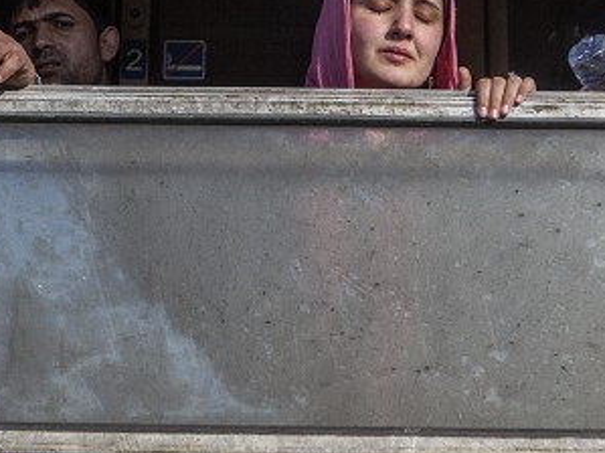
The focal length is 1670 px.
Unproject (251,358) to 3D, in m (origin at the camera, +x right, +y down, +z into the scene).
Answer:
(-0.06, 0.17, 2.14)

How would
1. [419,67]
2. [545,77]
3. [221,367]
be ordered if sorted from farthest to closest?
[545,77], [419,67], [221,367]

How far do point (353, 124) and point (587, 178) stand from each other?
0.32 metres

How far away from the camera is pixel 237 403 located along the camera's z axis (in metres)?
2.12

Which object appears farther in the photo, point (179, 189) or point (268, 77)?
point (268, 77)

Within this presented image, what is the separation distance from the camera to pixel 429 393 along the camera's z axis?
2.13 m

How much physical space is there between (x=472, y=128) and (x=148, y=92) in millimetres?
437

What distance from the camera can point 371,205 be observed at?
7.21 feet

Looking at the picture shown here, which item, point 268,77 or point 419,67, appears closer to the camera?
point 419,67

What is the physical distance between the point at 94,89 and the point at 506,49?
1458 mm

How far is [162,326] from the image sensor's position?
2152mm

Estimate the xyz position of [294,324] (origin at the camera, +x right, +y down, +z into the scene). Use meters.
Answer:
(-0.01, 0.13, 2.15)

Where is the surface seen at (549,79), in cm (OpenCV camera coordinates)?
(51, -30, 345)

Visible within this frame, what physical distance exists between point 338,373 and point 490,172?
0.34 metres

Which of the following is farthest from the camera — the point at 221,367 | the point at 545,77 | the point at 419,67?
the point at 545,77

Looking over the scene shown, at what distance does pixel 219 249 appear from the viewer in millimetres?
2186

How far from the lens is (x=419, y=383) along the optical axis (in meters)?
2.13

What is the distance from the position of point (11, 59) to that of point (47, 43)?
1272 mm

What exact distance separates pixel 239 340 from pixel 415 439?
0.26 metres

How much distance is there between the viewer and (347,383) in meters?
2.13

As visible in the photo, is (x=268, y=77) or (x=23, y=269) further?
(x=268, y=77)

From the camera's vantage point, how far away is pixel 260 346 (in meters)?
2.14

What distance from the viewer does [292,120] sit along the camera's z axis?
222 centimetres
